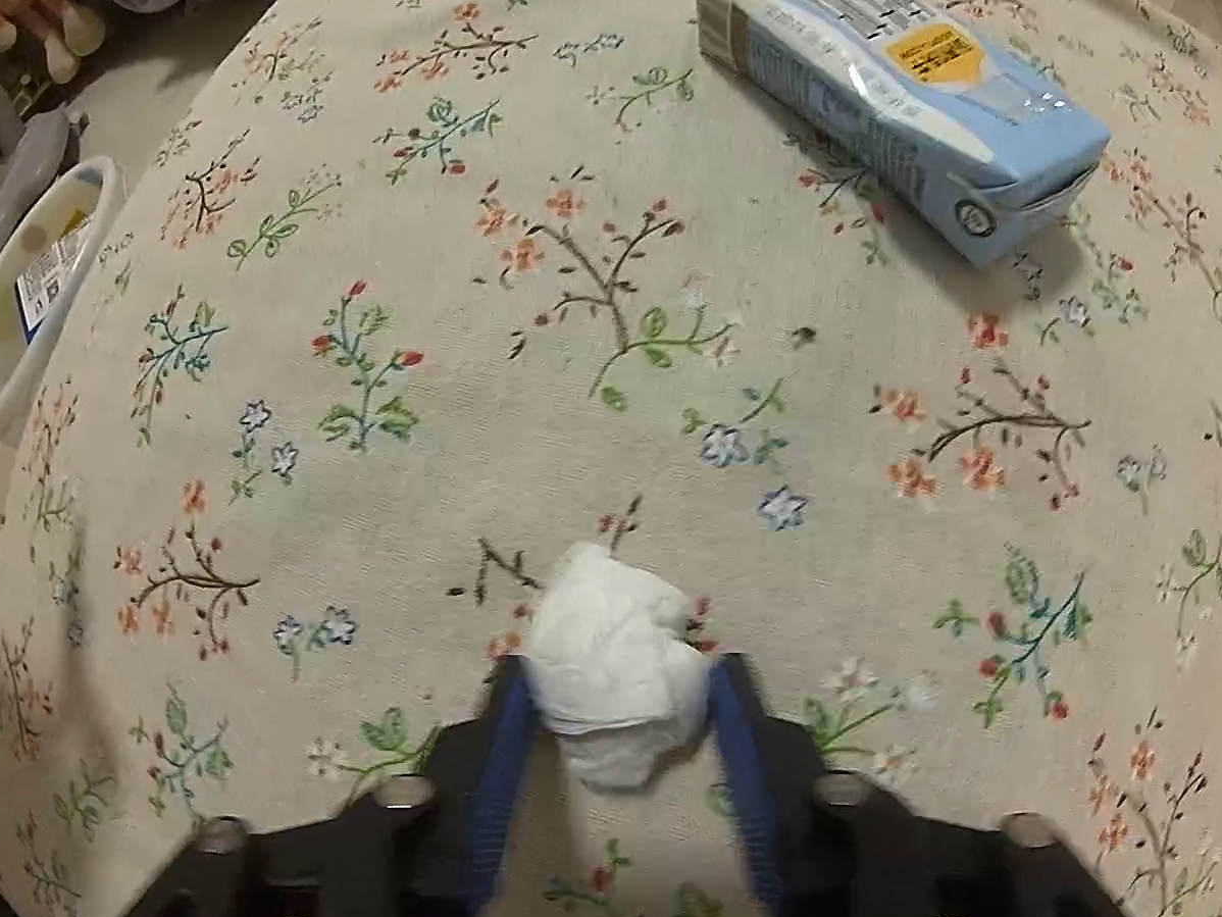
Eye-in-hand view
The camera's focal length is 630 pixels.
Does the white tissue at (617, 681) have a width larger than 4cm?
Nope
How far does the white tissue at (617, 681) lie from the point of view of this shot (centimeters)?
10.7
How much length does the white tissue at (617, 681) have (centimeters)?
4.9
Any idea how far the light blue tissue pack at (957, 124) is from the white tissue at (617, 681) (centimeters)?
13.9
